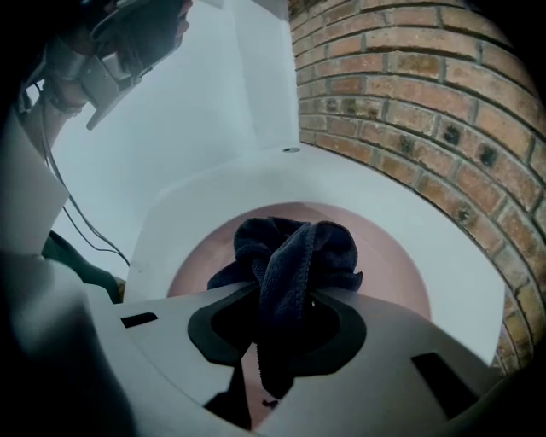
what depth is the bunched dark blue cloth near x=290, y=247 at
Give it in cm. ~8.6 centimeters.
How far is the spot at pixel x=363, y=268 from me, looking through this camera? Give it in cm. ~12.1 centimeters.
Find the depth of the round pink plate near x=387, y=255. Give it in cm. ~11.1 centimeters.
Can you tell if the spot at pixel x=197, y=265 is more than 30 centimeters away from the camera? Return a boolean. False
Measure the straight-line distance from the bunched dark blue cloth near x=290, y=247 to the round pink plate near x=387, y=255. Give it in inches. ~4.5 inches.
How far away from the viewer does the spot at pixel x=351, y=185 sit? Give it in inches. ~9.7 inches.
